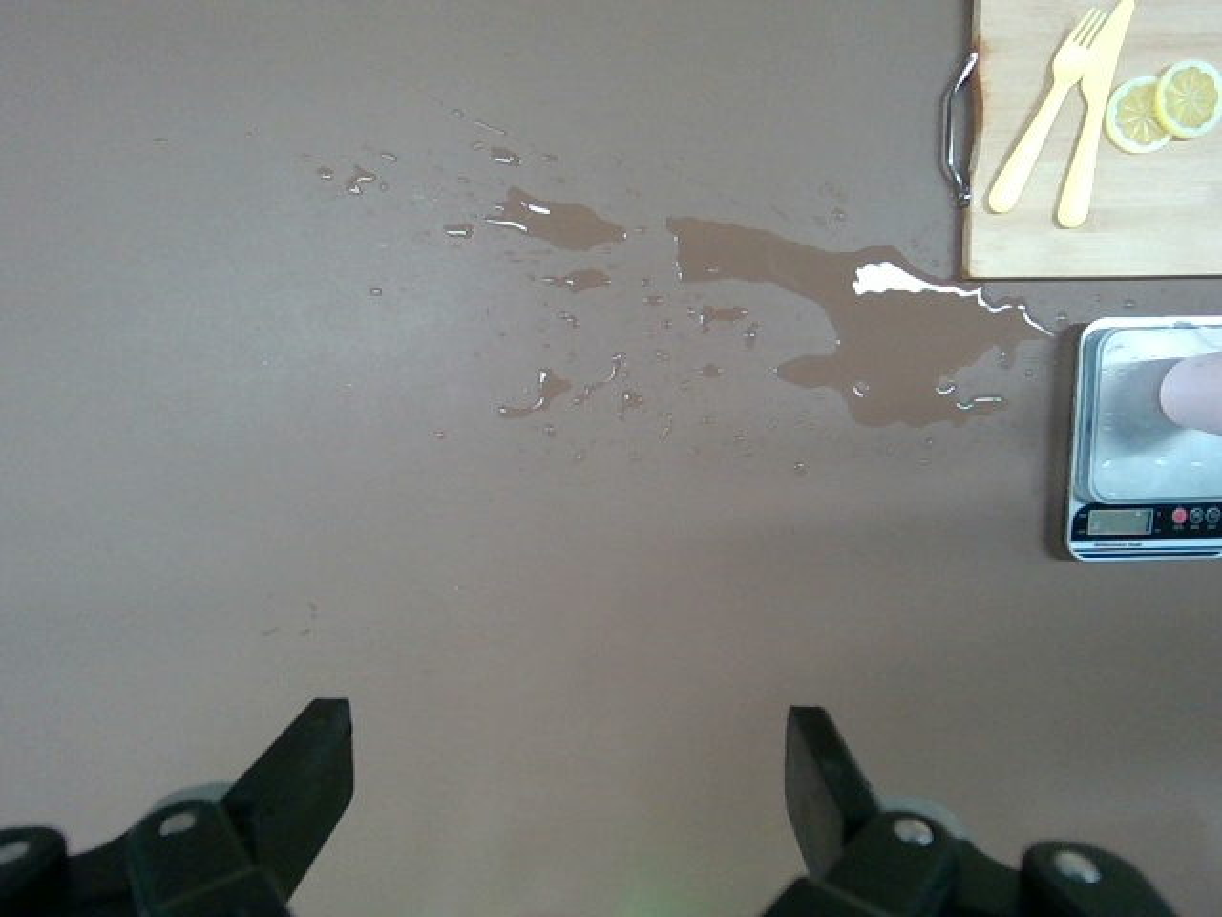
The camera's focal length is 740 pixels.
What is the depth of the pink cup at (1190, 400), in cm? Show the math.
True size ≈ 5.5 cm
Opposite edges: (1190, 358), (1190, 428)
Size in pixels = 428 − 358 = 70 px
Distance from the camera = focal length × true size ÷ size in pixels = 740 × 5.5 ÷ 70 = 58.1 cm
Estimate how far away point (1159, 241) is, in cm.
59.4
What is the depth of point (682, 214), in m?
0.602
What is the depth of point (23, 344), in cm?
60.8
